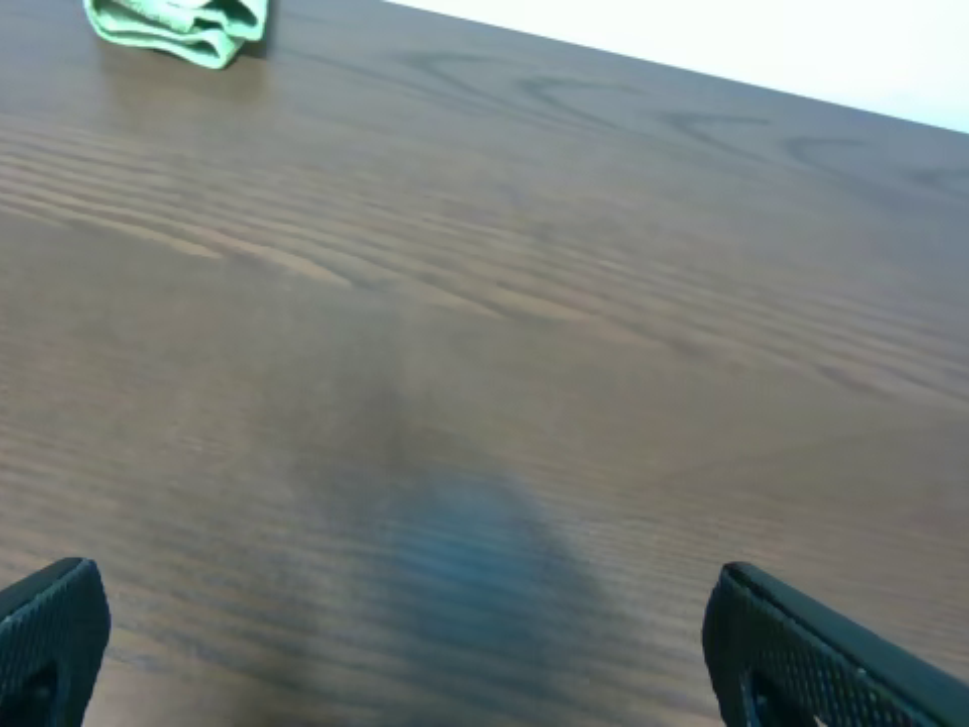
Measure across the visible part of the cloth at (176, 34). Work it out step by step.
Real span ≈ 10.6 cm
Endpoints: (97, 34), (263, 34)
Span in pixels = 263 − 97 = 166 px
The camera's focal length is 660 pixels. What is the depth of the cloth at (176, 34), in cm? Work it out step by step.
Depth = focal length × real span / span in pixels = 660 × 10.6 / 166 = 42.1 cm
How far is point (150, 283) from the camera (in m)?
0.290
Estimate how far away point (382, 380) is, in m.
0.278
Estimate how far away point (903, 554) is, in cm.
26.6
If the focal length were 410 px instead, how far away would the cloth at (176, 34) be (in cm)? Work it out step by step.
Depth = focal length × real span / span in pixels = 410 × 10.6 / 166 = 26.2 cm
